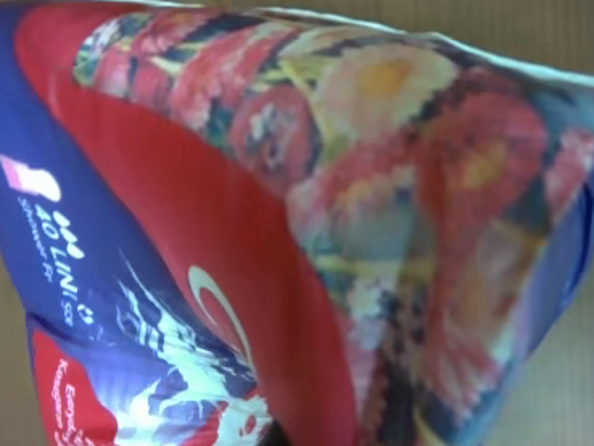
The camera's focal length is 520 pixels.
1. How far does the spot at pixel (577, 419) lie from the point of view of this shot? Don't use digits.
One hundred fifty-seven millimetres
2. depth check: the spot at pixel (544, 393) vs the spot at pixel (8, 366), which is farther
The spot at pixel (8, 366)
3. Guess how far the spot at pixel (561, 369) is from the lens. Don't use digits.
One hundred fifty-eight millimetres
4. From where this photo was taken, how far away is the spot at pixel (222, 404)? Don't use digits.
One hundred seven millimetres
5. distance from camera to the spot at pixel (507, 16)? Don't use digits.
One hundred fifty-two millimetres
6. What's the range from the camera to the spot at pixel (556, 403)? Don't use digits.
One hundred fifty-nine millimetres
